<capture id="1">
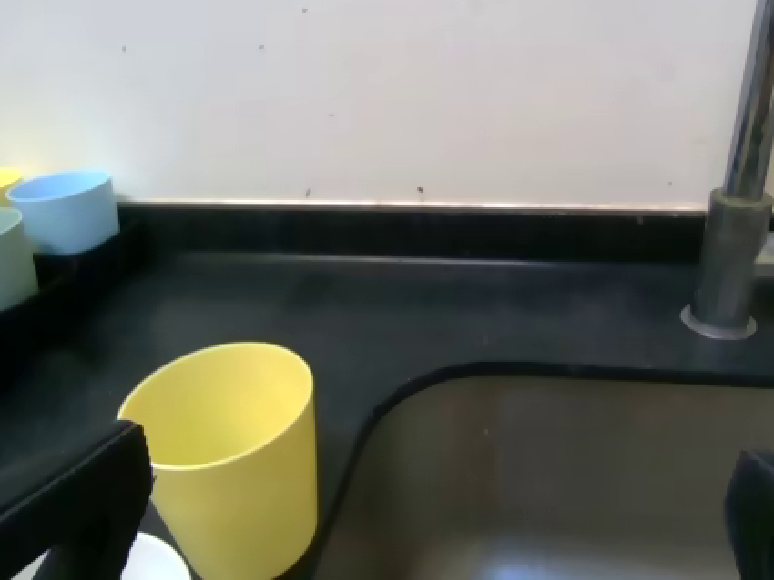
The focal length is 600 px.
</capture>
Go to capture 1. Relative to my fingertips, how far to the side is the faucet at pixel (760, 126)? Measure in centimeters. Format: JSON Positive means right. {"right_cm": 18.8}
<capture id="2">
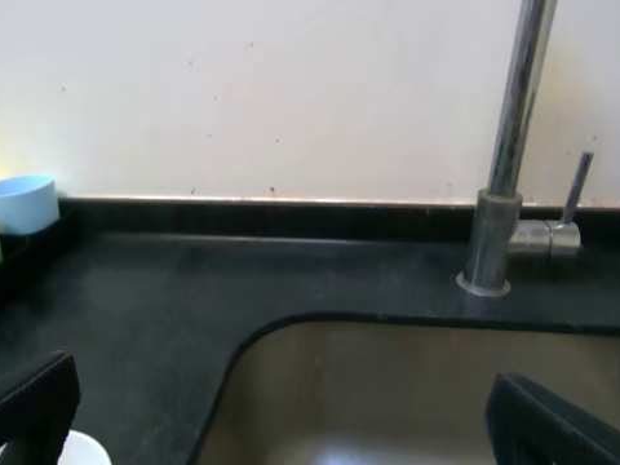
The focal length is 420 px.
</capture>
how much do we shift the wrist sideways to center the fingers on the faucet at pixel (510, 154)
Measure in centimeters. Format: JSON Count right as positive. {"right_cm": 18.9}
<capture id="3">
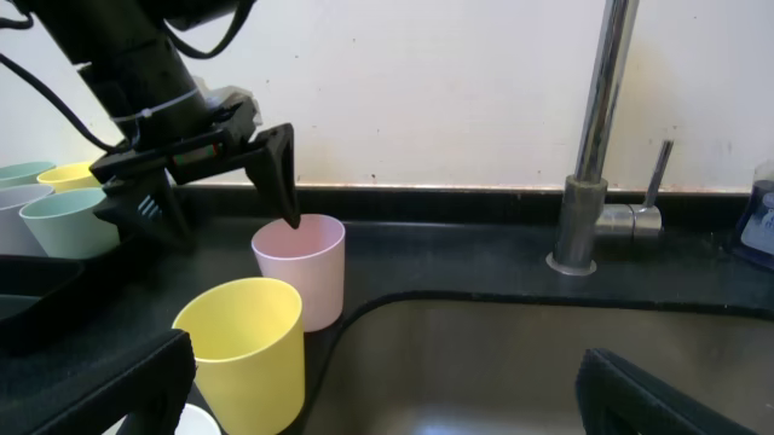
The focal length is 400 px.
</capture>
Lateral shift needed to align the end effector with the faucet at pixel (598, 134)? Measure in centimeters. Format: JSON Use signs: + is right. {"right_cm": 18.8}
